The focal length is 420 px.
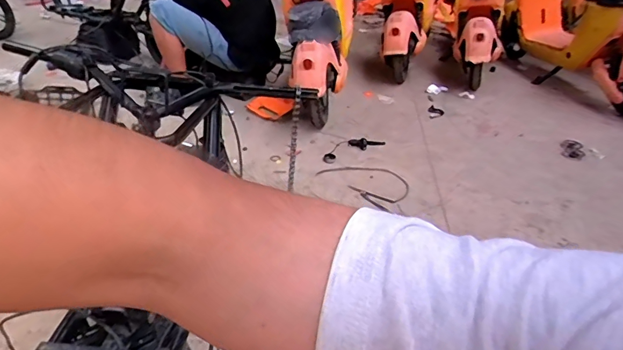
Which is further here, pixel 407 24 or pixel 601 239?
pixel 407 24

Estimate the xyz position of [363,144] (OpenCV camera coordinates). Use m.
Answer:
(0.231, -0.137, 1.884)

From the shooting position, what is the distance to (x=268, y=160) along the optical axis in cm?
176.7

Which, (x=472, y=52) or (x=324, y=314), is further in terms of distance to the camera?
(x=472, y=52)

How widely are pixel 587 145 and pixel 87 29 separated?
2735 millimetres

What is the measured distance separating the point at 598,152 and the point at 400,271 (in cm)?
230.3

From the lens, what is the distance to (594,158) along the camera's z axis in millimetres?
1997

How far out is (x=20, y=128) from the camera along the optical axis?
137 millimetres

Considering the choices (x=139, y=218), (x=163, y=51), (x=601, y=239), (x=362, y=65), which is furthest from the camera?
(x=362, y=65)

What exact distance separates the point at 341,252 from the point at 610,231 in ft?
5.850

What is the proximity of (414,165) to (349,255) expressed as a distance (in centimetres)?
171.6

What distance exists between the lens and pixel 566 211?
1.618m

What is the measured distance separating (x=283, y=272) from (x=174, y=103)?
63.7 cm

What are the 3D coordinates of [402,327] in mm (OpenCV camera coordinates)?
(35, 58, 161)

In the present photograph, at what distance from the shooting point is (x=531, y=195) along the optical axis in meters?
1.662

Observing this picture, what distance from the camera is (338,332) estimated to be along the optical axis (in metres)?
0.157

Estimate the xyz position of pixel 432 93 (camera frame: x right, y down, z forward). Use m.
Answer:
(0.739, -0.500, 2.586)

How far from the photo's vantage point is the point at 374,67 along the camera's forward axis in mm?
2666

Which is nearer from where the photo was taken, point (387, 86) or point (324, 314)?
point (324, 314)

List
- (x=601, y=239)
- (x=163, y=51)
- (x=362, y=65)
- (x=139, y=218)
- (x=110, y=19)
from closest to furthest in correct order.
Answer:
1. (x=139, y=218)
2. (x=601, y=239)
3. (x=163, y=51)
4. (x=110, y=19)
5. (x=362, y=65)

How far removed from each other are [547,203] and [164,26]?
5.758ft

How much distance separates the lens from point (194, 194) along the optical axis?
6.43 inches

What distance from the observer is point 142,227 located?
15.2 centimetres
